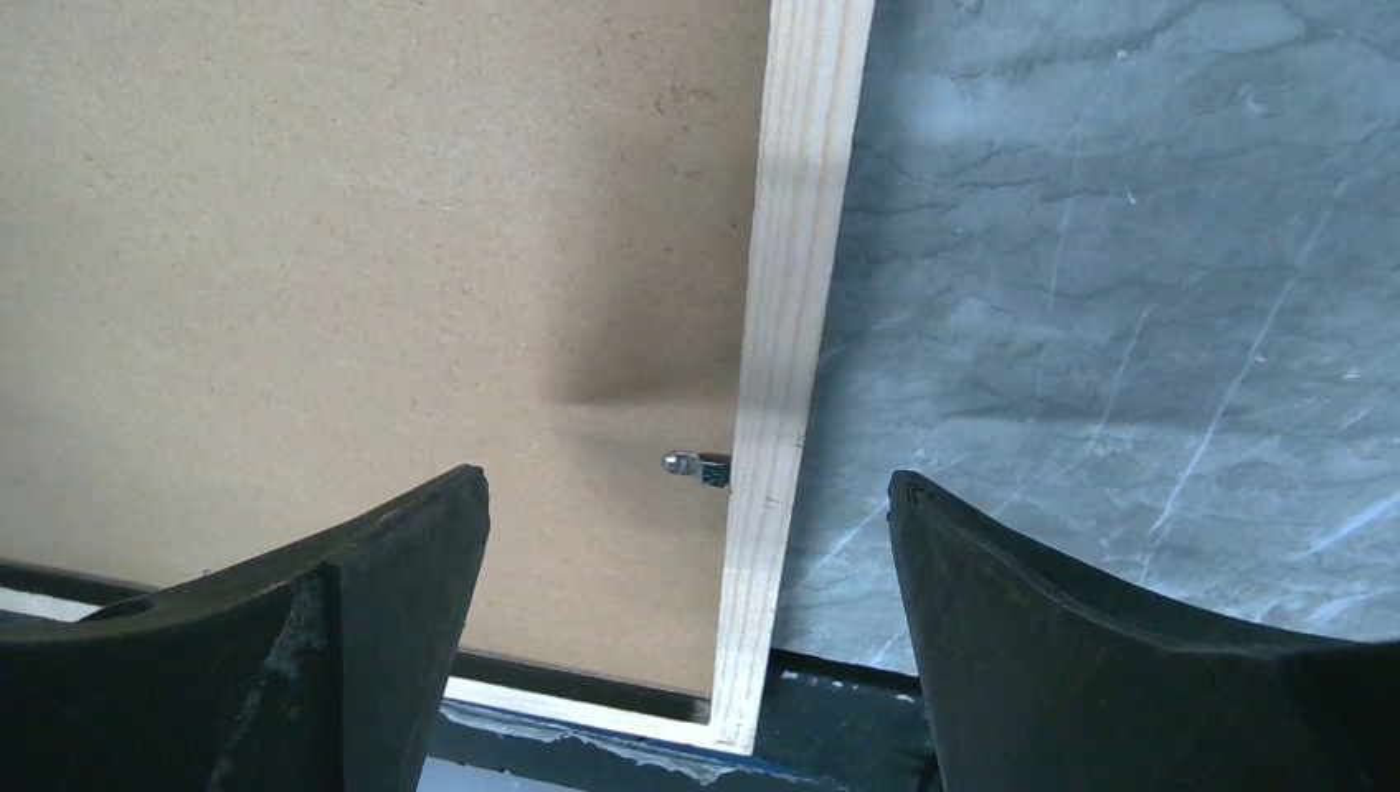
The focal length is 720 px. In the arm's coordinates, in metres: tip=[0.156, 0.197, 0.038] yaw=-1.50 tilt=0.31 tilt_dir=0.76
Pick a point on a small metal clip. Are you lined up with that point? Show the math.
Small metal clip: at (682, 462)
Spot straight below the gripper: (714, 398)
Offset right in the picture ≈ -0.009 m
Offset up in the picture ≈ -0.021 m
Picture right, in the arm's axes = (cos(yaw), sin(yaw)) = (cos(-1.50), sin(-1.50)) = (0.071, -0.997)
Picture up, in the arm's axes = (-sin(yaw), cos(yaw)) = (0.997, 0.071)
Move = offset right · picture right + offset up · picture up = -0.009 · (0.071, -0.997) + (-0.021) · (0.997, 0.071) = (-0.022, 0.007) m
Goal = tip + move = (0.156, 0.197) + (-0.022, 0.007) = (0.134, 0.204) m
Distance to move = √((-0.022)² + 0.007²) = 0.023 m
Lined up (within 0.02 m)? 0.023 ≥ 0.02, so no
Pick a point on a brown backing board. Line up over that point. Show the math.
Brown backing board: at (377, 215)
Spot straight below the gripper: (714, 398)
Offset right in the picture ≈ -0.076 m
Offset up in the picture ≈ 0.041 m
Picture right, in the arm's axes = (cos(yaw), sin(yaw)) = (cos(-1.50), sin(-1.50)) = (0.071, -0.997)
Picture up, in the arm's axes = (-sin(yaw), cos(yaw)) = (0.997, 0.071)
Move = offset right · picture right + offset up · picture up = -0.076 · (0.071, -0.997) + 0.041 · (0.997, 0.071) = (0.035, 0.079) m
Goal = tip + move = (0.156, 0.197) + (0.035, 0.079) = (0.191, 0.276) m
Distance to move = √(0.035² + 0.079²) = 0.086 m
Already lined up (within 0.02 m)? 0.086 ≥ 0.02, so no
